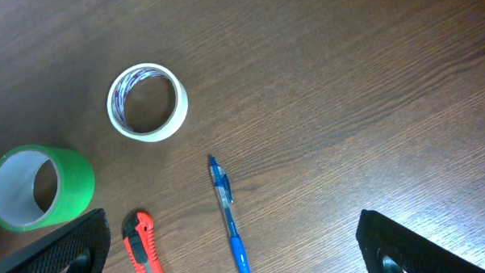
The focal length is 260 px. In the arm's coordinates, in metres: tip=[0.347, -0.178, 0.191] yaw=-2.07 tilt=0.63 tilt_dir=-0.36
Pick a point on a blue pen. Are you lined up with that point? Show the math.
Blue pen: at (220, 180)
Spot straight below the gripper: (255, 193)
Offset right in the picture ≈ -0.039 m
Offset up in the picture ≈ 0.014 m
Picture right, in the arm's axes = (cos(yaw), sin(yaw)) = (cos(-2.07), sin(-2.07)) = (-0.479, -0.878)
Picture up, in the arm's axes = (-sin(yaw), cos(yaw)) = (0.878, -0.479)
Move = offset right × picture right + offset up × picture up = -0.039 × (-0.479, -0.878) + 0.014 × (0.878, -0.479) = (0.031, 0.028) m
New position = tip + move = (0.347, -0.178) + (0.031, 0.028) = (0.378, -0.150) m
Distance to move = √(0.031² + 0.028²) = 0.042 m
Lined up (within 0.02 m)? 0.042 ≥ 0.02, so no
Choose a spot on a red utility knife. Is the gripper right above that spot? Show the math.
Red utility knife: at (138, 229)
Spot straight below the gripper: (255, 193)
Offset right in the picture ≈ -0.130 m
Offset up in the picture ≈ -0.040 m
Picture right, in the arm's axes = (cos(yaw), sin(yaw)) = (cos(-2.07), sin(-2.07)) = (-0.479, -0.878)
Picture up, in the arm's axes = (-sin(yaw), cos(yaw)) = (0.878, -0.479)
Move = offset right × picture right + offset up × picture up = -0.130 × (-0.479, -0.878) + (-0.040) × (0.878, -0.479) = (0.027, 0.133) m
New position = tip + move = (0.347, -0.178) + (0.027, 0.133) = (0.374, -0.045) m
Distance to move = √(0.027² + 0.133²) = 0.136 m
Lined up (within 0.02 m)? 0.136 ≥ 0.02, so no
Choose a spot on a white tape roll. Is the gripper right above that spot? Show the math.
White tape roll: at (145, 70)
Spot straight below the gripper: (255, 193)
Offset right in the picture ≈ -0.129 m
Offset up in the picture ≈ 0.143 m
Picture right, in the arm's axes = (cos(yaw), sin(yaw)) = (cos(-2.07), sin(-2.07)) = (-0.479, -0.878)
Picture up, in the arm's axes = (-sin(yaw), cos(yaw)) = (0.878, -0.479)
Move = offset right × picture right + offset up × picture up = -0.129 × (-0.479, -0.878) + 0.143 × (0.878, -0.479) = (0.187, 0.045) m
New position = tip + move = (0.347, -0.178) + (0.187, 0.045) = (0.534, -0.133) m
Distance to move = √(0.187² + 0.045²) = 0.192 m
Lined up (within 0.02 m)? 0.192 ≥ 0.02, so no
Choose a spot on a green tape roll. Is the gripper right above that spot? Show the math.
Green tape roll: at (16, 212)
Spot straight below the gripper: (255, 193)
Offset right in the picture ≈ -0.261 m
Offset up in the picture ≈ -0.022 m
Picture right, in the arm's axes = (cos(yaw), sin(yaw)) = (cos(-2.07), sin(-2.07)) = (-0.479, -0.878)
Picture up, in the arm's axes = (-sin(yaw), cos(yaw)) = (0.878, -0.479)
Move = offset right × picture right + offset up × picture up = -0.261 × (-0.479, -0.878) + (-0.022) × (0.878, -0.479) = (0.106, 0.240) m
New position = tip + move = (0.347, -0.178) + (0.106, 0.240) = (0.453, 0.062) m
Distance to move = √(0.106² + 0.240²) = 0.262 m
Lined up (within 0.02 m)? 0.262 ≥ 0.02, so no
